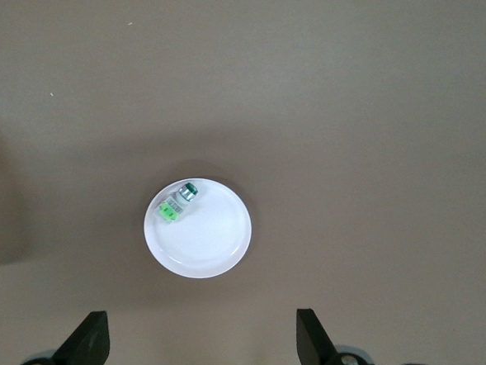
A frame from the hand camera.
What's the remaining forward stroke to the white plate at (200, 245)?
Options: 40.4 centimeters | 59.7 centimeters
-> 40.4 centimeters
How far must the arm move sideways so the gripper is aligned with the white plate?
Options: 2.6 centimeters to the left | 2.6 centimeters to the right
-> 2.6 centimeters to the left
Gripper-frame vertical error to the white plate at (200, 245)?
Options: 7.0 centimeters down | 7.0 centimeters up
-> 7.0 centimeters down
